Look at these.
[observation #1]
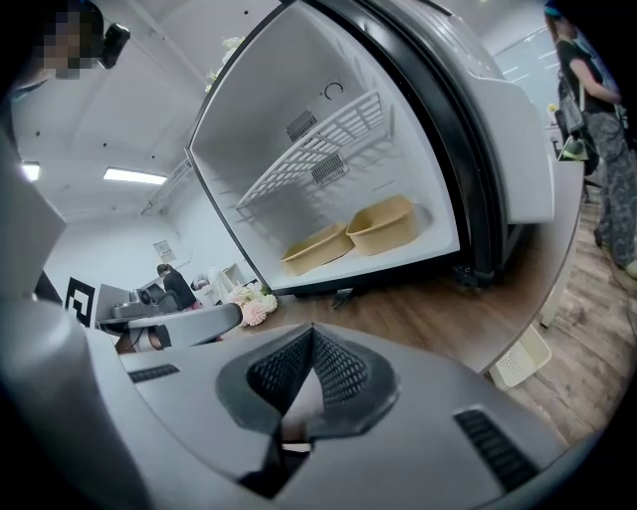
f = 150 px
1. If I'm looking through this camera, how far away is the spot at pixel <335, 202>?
16.0 inches.
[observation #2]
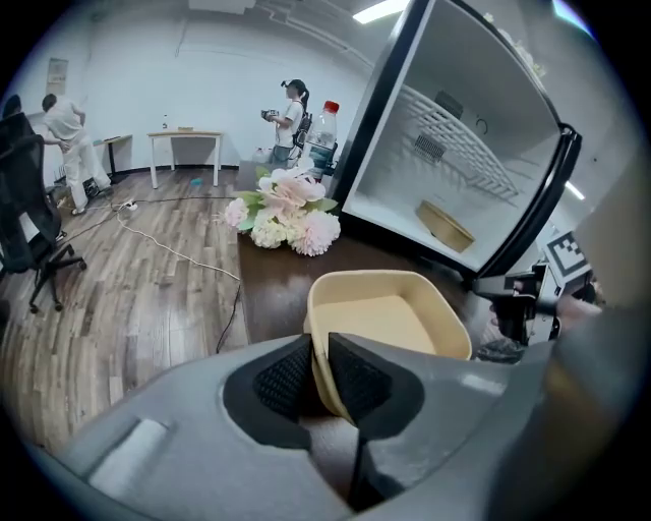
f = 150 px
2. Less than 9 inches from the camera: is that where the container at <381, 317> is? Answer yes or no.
Yes.
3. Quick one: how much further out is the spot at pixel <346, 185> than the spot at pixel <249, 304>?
3.4 inches.
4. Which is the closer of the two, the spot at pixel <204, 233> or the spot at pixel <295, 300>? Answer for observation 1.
The spot at pixel <295, 300>.
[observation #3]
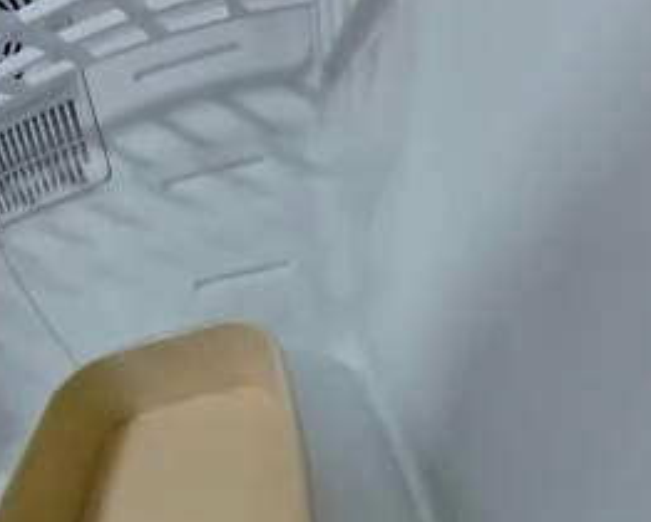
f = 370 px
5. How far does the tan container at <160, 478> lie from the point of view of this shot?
5.3 inches.
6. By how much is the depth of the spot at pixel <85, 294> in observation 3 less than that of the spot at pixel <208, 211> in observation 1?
122.9 inches.
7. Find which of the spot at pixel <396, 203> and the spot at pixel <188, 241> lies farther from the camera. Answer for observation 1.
The spot at pixel <188, 241>.
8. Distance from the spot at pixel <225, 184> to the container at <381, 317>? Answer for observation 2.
105.8 inches.
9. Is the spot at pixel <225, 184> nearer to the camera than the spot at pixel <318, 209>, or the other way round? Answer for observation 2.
The spot at pixel <318, 209>.
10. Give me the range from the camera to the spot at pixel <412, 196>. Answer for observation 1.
12.1 inches.
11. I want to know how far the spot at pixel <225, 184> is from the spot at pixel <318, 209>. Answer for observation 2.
100.8 inches.
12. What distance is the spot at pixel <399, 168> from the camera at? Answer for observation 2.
14.1 inches.
